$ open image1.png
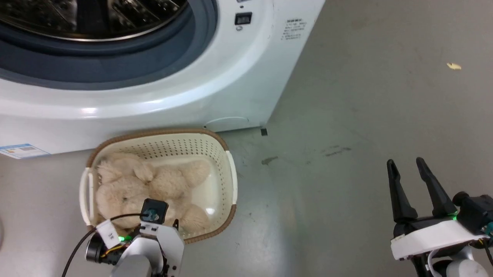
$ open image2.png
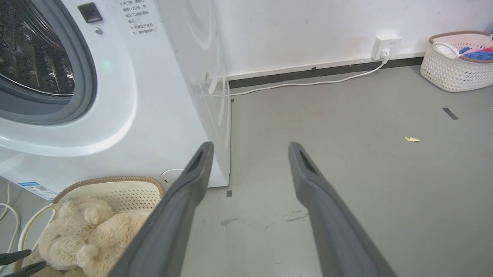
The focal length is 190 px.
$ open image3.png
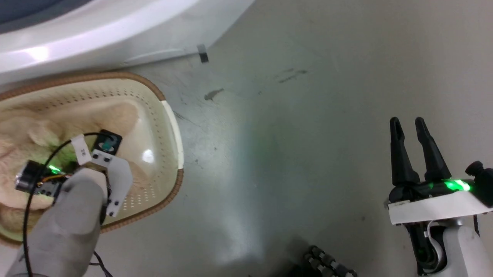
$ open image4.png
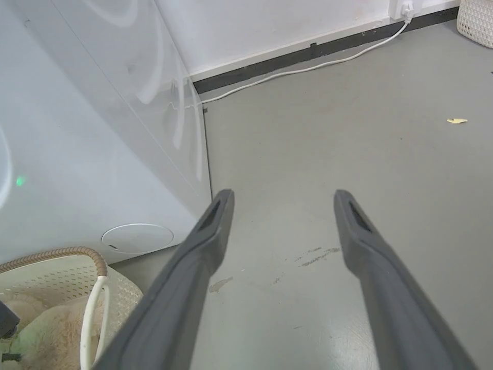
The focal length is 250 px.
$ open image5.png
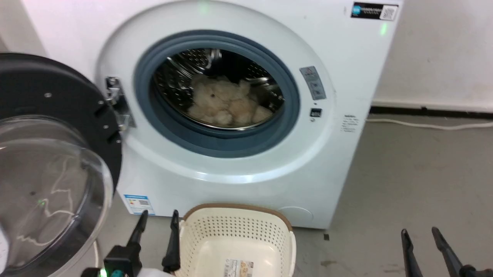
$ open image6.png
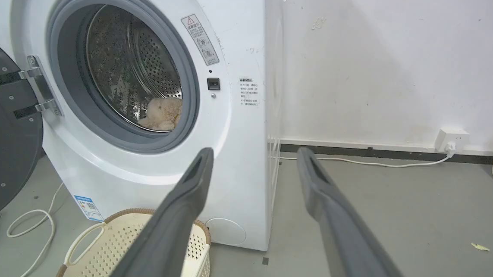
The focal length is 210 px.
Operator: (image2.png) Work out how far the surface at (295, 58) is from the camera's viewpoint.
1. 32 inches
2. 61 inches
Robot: 1.
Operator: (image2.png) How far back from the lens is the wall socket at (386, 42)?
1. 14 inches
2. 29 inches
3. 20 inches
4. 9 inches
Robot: 2.
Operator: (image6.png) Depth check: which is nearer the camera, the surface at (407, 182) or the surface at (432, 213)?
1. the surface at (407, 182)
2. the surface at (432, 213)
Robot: 2.
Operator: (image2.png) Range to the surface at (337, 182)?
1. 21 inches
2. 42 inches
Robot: 1.
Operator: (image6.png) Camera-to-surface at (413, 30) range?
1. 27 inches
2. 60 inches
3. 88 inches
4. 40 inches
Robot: 1.
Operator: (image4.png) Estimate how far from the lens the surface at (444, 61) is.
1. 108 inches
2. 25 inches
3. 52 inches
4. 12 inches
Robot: 2.
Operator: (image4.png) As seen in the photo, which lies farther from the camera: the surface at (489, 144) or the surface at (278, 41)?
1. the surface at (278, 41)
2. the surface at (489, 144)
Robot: 1.
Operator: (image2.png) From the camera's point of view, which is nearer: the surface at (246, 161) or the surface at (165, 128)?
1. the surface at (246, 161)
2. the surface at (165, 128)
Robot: 2.
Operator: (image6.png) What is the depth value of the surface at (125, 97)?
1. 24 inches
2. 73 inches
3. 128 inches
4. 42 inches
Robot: 1.
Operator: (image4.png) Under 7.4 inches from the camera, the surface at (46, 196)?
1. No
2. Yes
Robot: 1.
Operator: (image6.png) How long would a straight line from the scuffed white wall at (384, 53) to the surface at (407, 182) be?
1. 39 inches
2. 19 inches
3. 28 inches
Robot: 2.
